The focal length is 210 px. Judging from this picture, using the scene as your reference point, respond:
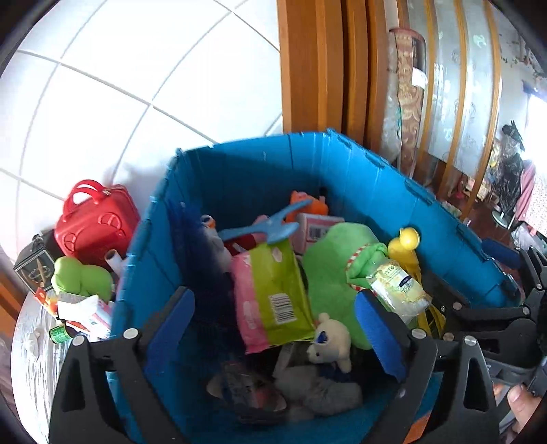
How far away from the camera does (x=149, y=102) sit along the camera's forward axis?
48.0 centimetres

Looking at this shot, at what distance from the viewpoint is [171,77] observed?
46.4 cm

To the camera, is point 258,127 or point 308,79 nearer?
point 308,79

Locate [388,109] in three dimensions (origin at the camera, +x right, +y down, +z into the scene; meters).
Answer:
(0.545, -0.577, 0.759)

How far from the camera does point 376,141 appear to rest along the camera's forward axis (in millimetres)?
839

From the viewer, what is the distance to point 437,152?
94.5cm

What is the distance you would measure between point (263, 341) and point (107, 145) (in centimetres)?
70.8

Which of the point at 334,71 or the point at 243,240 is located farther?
the point at 334,71

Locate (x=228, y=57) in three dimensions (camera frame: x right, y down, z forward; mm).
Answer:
(-146, -571, 504)

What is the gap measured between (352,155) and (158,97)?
591mm

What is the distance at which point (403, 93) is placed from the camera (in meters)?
0.722

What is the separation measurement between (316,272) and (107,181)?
0.715 m

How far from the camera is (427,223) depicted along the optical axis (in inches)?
9.42

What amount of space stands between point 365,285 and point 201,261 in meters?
0.247

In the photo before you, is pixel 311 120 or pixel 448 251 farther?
pixel 311 120

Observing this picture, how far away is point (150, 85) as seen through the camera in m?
0.446

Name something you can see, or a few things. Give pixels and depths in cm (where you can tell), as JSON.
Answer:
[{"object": "pink-and-green packet", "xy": [274, 294], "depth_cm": 27.0}, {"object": "green plush toy", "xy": [332, 273], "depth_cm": 28.6}, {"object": "small white plush animal", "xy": [328, 342], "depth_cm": 20.5}, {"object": "clear bottle", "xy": [400, 290]}, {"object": "red toy case", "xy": [96, 222], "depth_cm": 44.3}, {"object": "blue container", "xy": [308, 164], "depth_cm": 55.9}]

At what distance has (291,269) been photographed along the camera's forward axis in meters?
0.294
